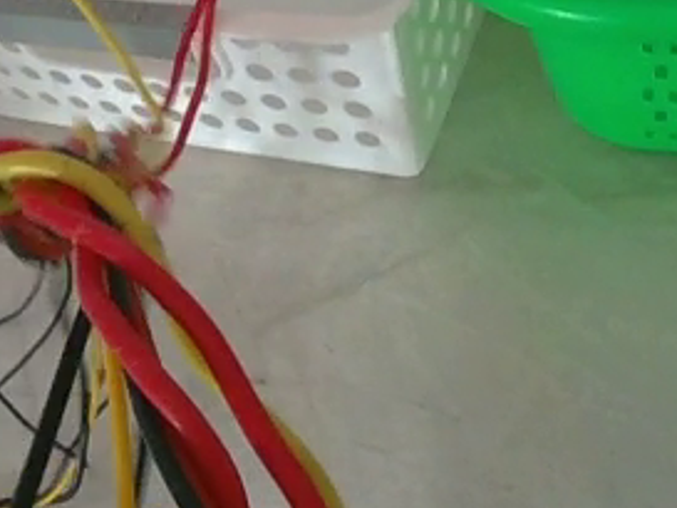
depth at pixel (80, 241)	4 in.
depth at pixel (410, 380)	12 in.
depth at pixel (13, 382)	13 in.
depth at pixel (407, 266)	13 in.
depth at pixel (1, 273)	14 in.
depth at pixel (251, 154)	14 in.
